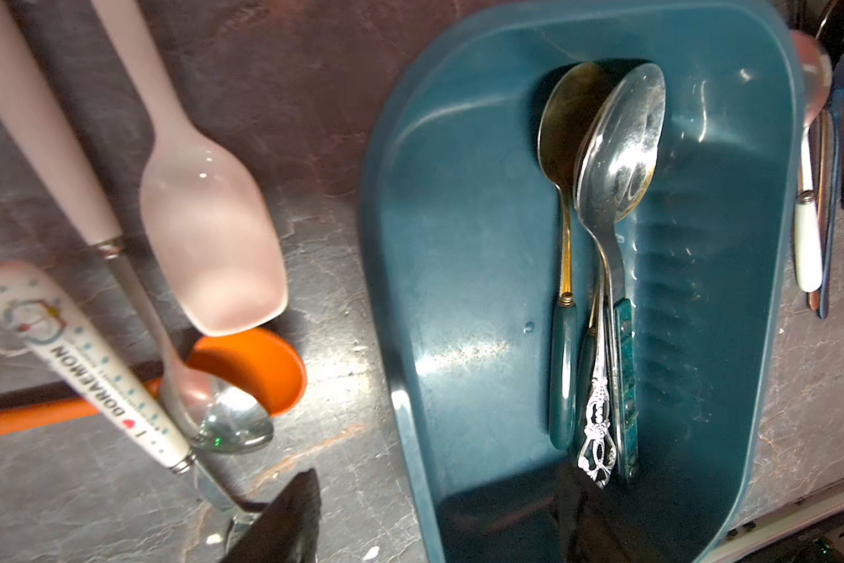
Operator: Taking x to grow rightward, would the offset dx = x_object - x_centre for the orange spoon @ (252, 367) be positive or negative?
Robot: Negative.
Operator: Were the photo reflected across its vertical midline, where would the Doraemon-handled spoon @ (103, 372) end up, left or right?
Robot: Right.
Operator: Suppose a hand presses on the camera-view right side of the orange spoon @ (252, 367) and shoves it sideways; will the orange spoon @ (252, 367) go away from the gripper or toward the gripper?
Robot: Away from the gripper.
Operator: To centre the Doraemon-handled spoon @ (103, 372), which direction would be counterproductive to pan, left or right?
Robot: Right.
